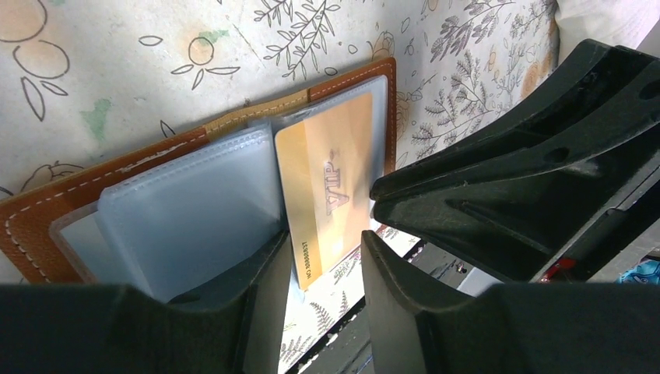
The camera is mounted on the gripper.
(1) L/R offset to the gold-orange credit card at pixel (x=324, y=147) from the tips?
Solution: 1 mm to the left.
(2) How far forward until the jaws are level with the gold-orange credit card?
Solution: Roughly 23 mm.
